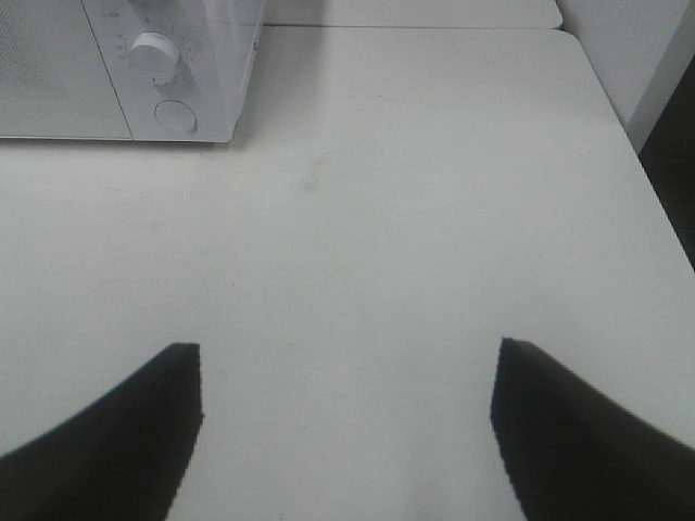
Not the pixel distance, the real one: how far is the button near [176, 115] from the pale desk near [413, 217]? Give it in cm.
23.2 cm.
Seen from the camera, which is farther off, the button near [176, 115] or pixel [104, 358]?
The button near [176, 115].
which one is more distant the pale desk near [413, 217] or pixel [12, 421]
The pale desk near [413, 217].
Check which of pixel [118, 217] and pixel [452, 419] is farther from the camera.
Pixel [118, 217].
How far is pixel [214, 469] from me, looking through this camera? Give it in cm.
34.2 cm.
